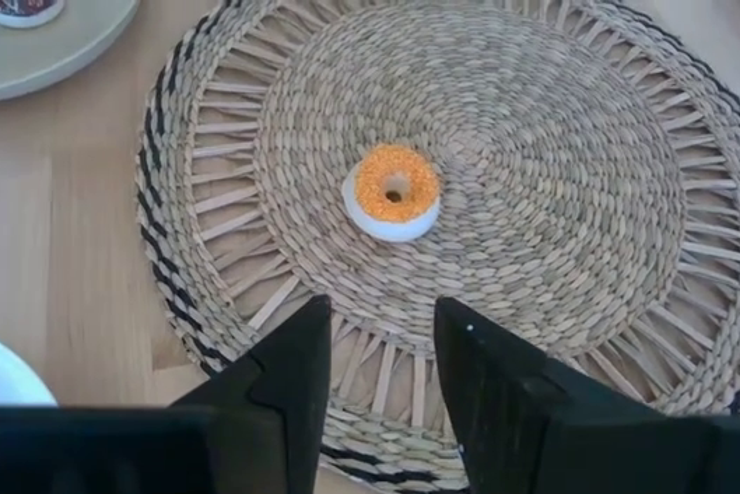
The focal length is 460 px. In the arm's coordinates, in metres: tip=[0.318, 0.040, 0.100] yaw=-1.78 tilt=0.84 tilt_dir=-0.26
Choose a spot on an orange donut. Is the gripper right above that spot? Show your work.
Orange donut: at (396, 181)
Where the gripper would land: (348, 399)
Offset right in the picture ≈ 0.025 m
Offset up in the picture ≈ 0.104 m
Picture right, in the arm's axes = (cos(yaw), sin(yaw)) = (cos(-1.78), sin(-1.78)) = (-0.208, -0.978)
Picture up, in the arm's axes = (-sin(yaw), cos(yaw)) = (0.978, -0.208)
Move = offset right · picture right + offset up · picture up = 0.025 · (-0.208, -0.978) + 0.104 · (0.978, -0.208) = (0.097, -0.046) m
Target = tip + move = (0.318, 0.040) + (0.097, -0.046) = (0.415, -0.006) m
Length of the move = √(0.097² + (-0.046)²) = 0.107 m
Lined up (within 0.02 m)? 0.107 ≥ 0.02, so no
